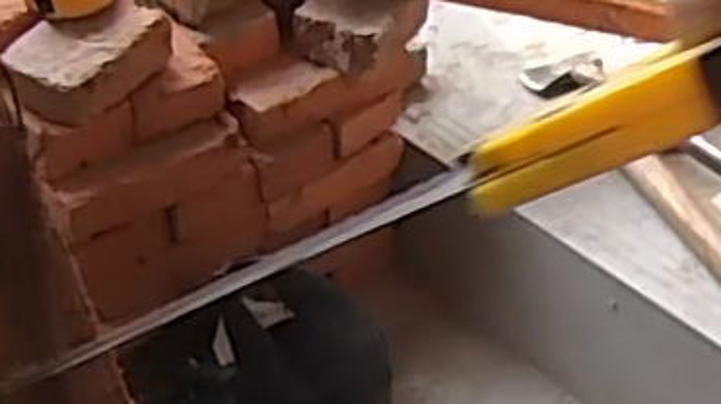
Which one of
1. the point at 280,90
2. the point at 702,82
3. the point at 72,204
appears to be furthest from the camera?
the point at 280,90

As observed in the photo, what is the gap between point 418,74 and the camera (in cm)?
111.2

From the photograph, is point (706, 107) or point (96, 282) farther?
point (96, 282)

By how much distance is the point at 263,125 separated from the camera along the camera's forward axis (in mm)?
930

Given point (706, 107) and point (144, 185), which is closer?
point (706, 107)

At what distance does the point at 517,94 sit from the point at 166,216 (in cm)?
40.3

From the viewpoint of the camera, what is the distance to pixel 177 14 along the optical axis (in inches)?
36.17

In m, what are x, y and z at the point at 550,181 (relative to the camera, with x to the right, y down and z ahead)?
(0.048, -0.005, 0.298)

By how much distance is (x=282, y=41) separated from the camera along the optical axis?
968 mm

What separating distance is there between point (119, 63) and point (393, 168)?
332mm

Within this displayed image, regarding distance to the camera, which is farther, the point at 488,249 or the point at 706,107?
the point at 488,249

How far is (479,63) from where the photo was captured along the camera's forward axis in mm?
1171

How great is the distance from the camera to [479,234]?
1.086m

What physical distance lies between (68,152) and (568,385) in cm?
49.9

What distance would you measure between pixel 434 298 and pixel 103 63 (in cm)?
41.4

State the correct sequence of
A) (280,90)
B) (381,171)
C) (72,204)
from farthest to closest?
(381,171), (280,90), (72,204)

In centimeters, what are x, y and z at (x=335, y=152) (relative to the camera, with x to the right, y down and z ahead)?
(-2.2, -4.3, 99.9)

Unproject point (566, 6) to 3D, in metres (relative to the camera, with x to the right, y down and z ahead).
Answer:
(0.179, -0.171, 1.011)

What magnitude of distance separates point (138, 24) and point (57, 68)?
2.94 inches

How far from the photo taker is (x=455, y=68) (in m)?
1.158

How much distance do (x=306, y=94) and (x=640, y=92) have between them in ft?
2.199

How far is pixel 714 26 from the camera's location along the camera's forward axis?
0.922ft

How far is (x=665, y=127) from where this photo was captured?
0.934ft
